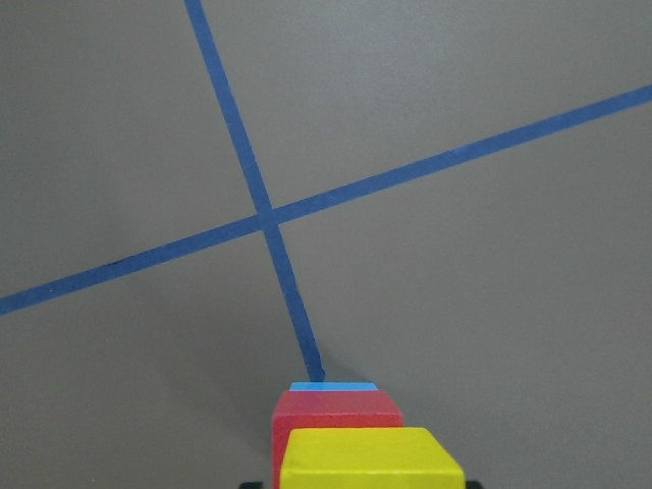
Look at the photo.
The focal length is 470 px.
1. Does point (634, 387) or point (367, 438) sit farther from the camera?
point (634, 387)
2. i need the depth for point (177, 209)
29.2 centimetres
3. How far apart, point to point, are point (40, 447) and point (322, 134)?
25.1 centimetres
4. How far do you reckon point (177, 209) is from point (367, 438)?
18.9 centimetres
5. If I drew a straight line from point (507, 338) to point (157, 303), how long would it be?
21.1 centimetres
